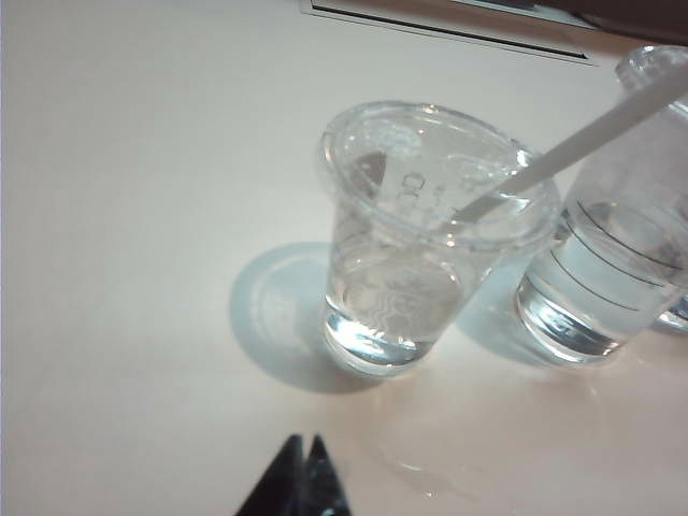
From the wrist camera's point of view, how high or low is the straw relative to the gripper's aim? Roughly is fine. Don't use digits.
five centimetres up
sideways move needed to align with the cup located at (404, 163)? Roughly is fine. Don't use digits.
three centimetres to the right
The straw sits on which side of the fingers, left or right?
right
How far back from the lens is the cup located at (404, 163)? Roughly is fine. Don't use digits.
twenty-one centimetres
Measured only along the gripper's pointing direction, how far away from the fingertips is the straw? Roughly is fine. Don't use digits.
nine centimetres
